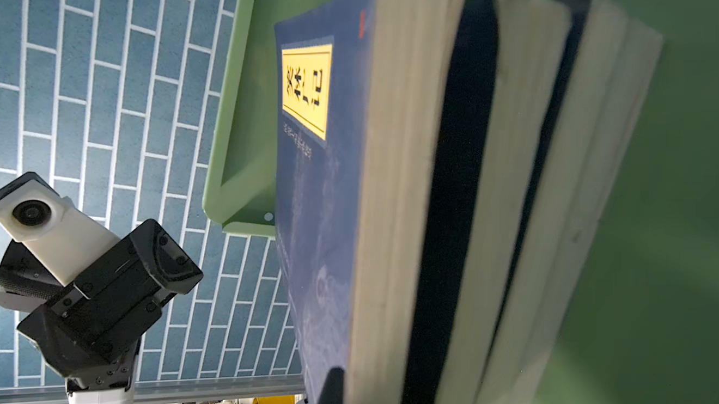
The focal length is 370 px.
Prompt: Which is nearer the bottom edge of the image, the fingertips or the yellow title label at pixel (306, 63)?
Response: the fingertips

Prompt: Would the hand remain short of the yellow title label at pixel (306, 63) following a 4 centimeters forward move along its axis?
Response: yes

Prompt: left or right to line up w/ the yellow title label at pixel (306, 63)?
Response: left

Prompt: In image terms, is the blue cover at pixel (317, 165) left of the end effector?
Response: yes

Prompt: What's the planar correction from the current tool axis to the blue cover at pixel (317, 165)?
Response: left by 1.5 centimeters; up by 2.7 centimeters

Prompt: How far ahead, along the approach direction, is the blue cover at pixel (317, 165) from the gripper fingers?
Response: around 6.6 centimeters

